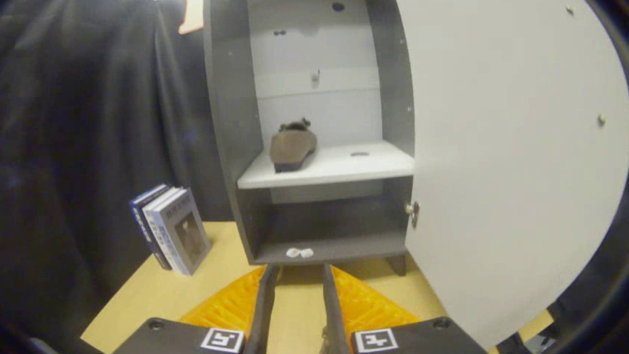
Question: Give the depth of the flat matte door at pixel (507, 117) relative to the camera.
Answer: 0.177 metres

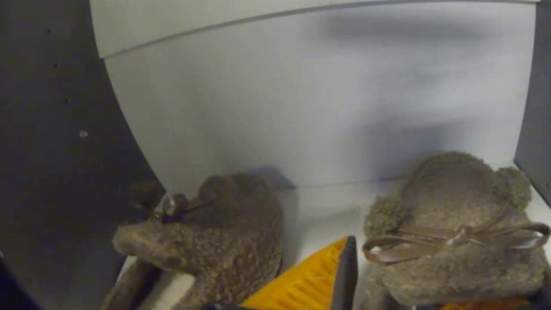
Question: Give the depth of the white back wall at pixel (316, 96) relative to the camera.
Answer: 0.197 metres

